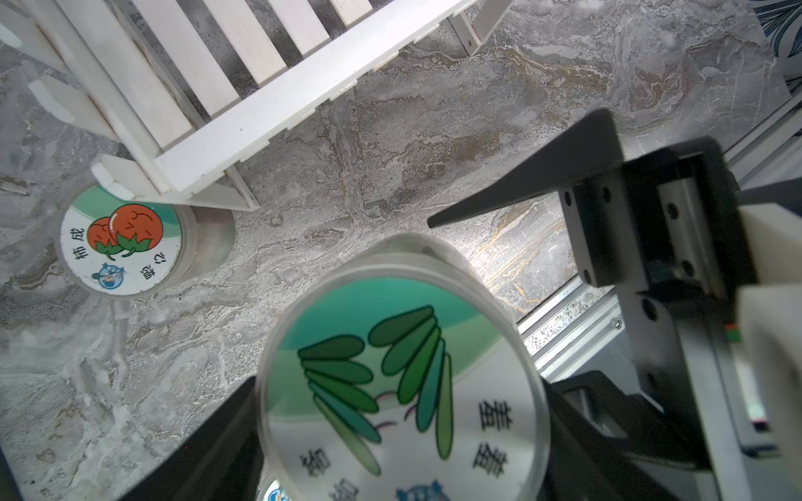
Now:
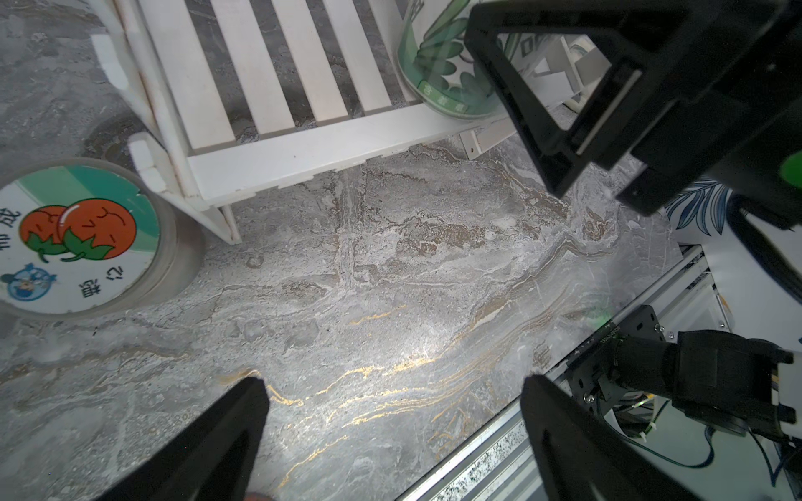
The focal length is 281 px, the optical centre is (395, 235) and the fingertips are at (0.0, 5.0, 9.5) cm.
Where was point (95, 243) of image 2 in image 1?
[138, 239]
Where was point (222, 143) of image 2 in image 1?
[182, 135]
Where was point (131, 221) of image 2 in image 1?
[155, 216]
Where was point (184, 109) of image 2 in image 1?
[143, 115]
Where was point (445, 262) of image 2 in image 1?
[457, 180]
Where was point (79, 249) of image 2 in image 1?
[130, 246]
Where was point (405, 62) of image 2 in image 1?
out of view
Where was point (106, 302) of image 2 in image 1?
[161, 279]
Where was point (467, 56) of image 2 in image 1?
out of view
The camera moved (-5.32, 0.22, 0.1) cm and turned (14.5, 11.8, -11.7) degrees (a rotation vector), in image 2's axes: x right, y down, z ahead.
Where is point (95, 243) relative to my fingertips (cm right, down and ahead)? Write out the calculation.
In image 1: (138, 239)
Lens distortion: small
With the camera's turn undone = (138, 239) rotated by (-14.5, -11.8, 11.7) degrees = (-2, 247)
Disparity in x = -2 - 95 = -97 px
Pixels from centre = -2 - 395 = -397 px
Depth = (focal length · move right - pixels from centre · move ahead) / disparity = (281 · (-5.32) - (-397) · 0.1) / (-97) = (-1494.92 - (-39.7)) / (-97) = -1455.22 / (-97) = 15.0 cm
Right of the camera = (x - centre x) · depth / focal length = (95 - 395) · 15.0 / 281 = -16.0 cm
Down from the camera = (y - centre y) · depth / focal length = (243 - 235) · 15.0 / 281 = 0.4 cm
Offset = (right, down, depth) - fingertips = (-16.0, 0.4, 15.0) - (0.0, 5.0, 9.5) = (-16.0, -4.6, 5.5) cm
Would the fingertips close on that exact spot? no
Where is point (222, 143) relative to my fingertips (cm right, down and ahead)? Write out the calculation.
In image 1: (182, 135)
Lens distortion: small
With the camera's turn undone = (182, 135) rotated by (-14.5, -11.8, 11.7) degrees = (120, 148)
Disparity in x = 120 - 222 = -102 px
Pixels from centre = 120 - 395 = -275 px
Depth = (focal length · move right - pixels from centre · move ahead) / disparity = (281 · (-5.32) - (-275) · 0.1) / (-102) = (-1494.92 - (-27.5)) / (-102) = -1467.42 / (-102) = 14.4 cm
Right of the camera ≈ -8.9 cm
Down from the camera ≈ -4.4 cm
Offset = (right, down, depth) - fingertips = (-8.9, -4.4, 14.4) - (0.0, 5.0, 9.5) = (-8.9, -9.4, 4.9) cm
Would the fingertips close on that exact spot? no
